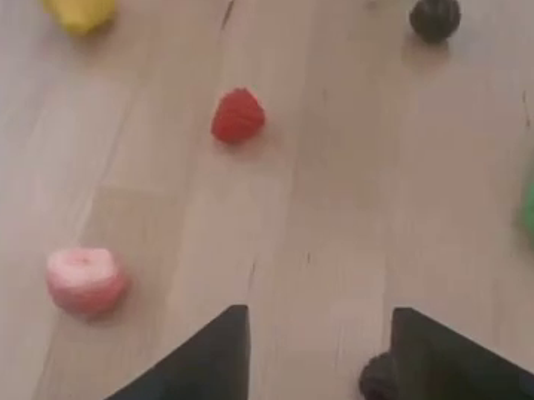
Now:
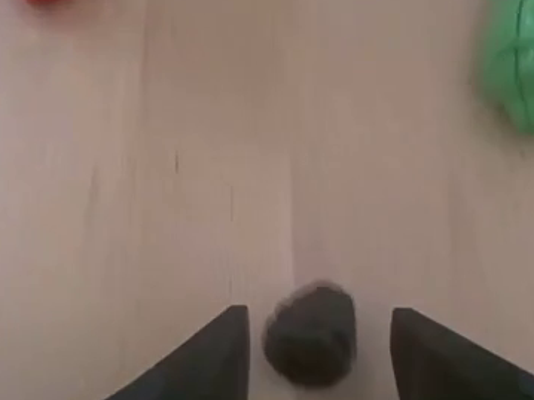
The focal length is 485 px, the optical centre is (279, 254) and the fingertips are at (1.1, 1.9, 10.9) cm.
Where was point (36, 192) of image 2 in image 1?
[217, 267]
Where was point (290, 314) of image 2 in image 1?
[380, 363]
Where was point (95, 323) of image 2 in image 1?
[248, 357]
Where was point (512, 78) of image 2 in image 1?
out of view
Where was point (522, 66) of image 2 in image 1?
out of view
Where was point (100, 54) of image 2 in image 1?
[263, 179]
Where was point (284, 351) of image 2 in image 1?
[373, 389]
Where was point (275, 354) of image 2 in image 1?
[368, 389]
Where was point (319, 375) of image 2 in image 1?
out of view
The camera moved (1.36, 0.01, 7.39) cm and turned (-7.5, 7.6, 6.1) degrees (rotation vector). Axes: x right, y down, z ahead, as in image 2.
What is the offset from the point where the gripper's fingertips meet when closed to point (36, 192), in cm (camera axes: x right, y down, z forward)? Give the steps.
Same point in image 1: (217, 267)
Lens distortion: small
Without the rotation = (217, 267) rotated by (7.5, -7.6, -6.1) degrees = (148, 213)
Parallax in x = 148 - 36 = 112 px
Pixels from centre = 148 - 279 = -131 px
Depth = (focal length · move right - pixels from centre · move ahead) / parallax = (485 · 1.36 - (-131) · 7.39) / 112 = (659.6 - (-968.09)) / 112 = 1627.69 / 112 = 14.5 cm
Right of the camera = (x - centre x) · depth / focal length = (36 - 279) · 14.5 / 485 = -7.3 cm
Down from the camera = (y - centre y) · depth / focal length = (192 - 254) · 14.5 / 485 = -1.9 cm
Offset = (right, down, depth) - fingertips = (-7.3, -1.9, 14.5) - (1.1, 1.9, 10.9) = (-8.4, -3.8, 3.6) cm
If I closed now, would that point be between the fingertips? no
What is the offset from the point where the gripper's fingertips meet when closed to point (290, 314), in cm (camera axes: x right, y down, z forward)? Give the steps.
Same point in image 1: (380, 363)
Lens distortion: small
Without the rotation = (380, 363) rotated by (7.5, -7.6, -6.1) degrees = (320, 289)
Parallax in x = 320 - 290 = 30 px
Pixels from centre = 320 - 279 = 41 px
Depth = (focal length · move right - pixels from centre · move ahead) / parallax = (485 · 1.36 - 41 · 7.39) / 30 = (659.6 - 302.99) / 30 = 356.61 / 30 = 11.9 cm
Right of the camera = (x - centre x) · depth / focal length = (290 - 279) · 11.9 / 485 = 0.3 cm
Down from the camera = (y - centre y) · depth / focal length = (314 - 254) · 11.9 / 485 = 1.5 cm
Offset = (right, down, depth) - fingertips = (0.3, 1.5, 11.9) - (1.1, 1.9, 10.9) = (-0.8, -0.4, 1.0) cm
If I closed now, would that point be between the fingertips? maybe
